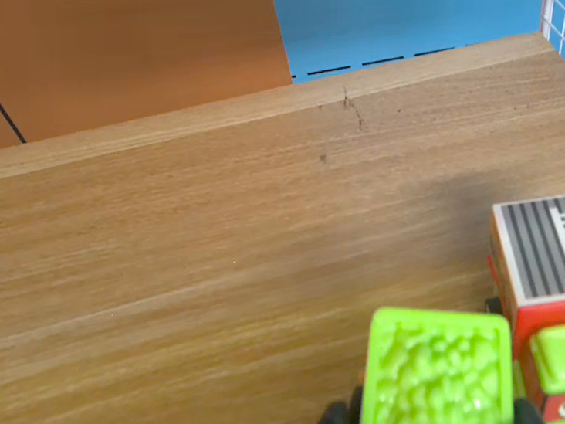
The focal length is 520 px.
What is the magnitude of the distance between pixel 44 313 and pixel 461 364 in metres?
0.149

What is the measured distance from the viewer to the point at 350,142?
0.213 metres

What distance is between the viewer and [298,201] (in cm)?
20.0

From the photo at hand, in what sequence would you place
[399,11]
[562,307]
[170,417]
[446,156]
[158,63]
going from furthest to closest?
1. [158,63]
2. [399,11]
3. [446,156]
4. [170,417]
5. [562,307]

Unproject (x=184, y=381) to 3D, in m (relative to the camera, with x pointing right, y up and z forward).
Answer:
(-0.024, -0.043, 0.167)

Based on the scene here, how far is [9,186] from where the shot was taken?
0.247 m

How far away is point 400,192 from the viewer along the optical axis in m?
0.189

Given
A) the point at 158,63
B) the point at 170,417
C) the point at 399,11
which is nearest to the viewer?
the point at 170,417

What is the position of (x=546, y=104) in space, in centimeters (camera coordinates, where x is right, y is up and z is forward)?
(11.0, 4.1, 19.7)

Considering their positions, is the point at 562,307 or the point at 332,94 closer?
the point at 562,307

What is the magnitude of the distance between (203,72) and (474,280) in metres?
0.311

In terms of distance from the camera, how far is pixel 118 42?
0.401 meters

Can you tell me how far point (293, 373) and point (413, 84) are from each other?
0.130 meters

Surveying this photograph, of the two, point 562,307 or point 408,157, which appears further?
point 408,157

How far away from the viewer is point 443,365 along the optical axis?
0.088 metres

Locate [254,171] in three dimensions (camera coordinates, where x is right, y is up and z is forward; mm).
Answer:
(-9, 16, 216)

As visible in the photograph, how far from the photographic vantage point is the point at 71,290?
0.201 metres

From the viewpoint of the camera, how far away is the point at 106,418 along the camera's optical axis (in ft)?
0.546

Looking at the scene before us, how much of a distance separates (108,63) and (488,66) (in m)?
0.288

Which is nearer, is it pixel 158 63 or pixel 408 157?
pixel 408 157

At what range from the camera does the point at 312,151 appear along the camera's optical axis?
0.706 feet

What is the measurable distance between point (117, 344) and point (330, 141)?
0.318 feet

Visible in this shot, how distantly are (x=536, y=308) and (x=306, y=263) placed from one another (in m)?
0.086
